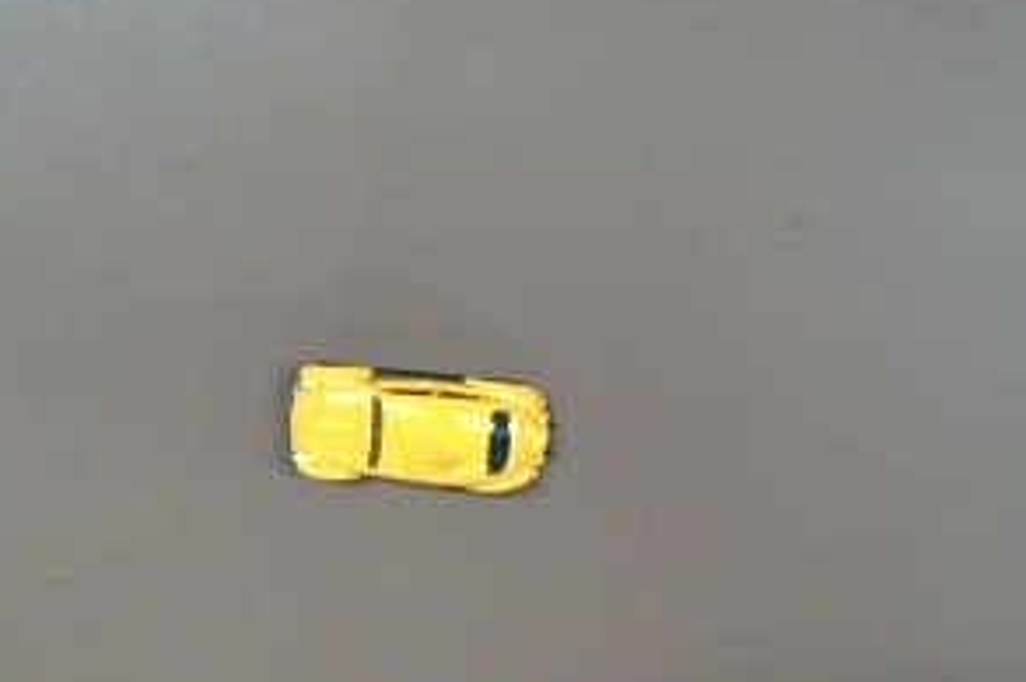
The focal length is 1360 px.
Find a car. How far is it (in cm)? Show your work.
Location: (362, 421)
Opposite edges: (293, 418), (548, 441)
Apparent span = √((548 - 293)² + (441 - 418)²) = 256 px
Physical span ≈ 10.5 cm
Depth = focal length · physical span / apparent span = 1360 · 10.5 / 256 = 55.8 cm
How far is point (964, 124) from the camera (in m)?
0.54
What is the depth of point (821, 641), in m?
0.59
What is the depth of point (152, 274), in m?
0.57
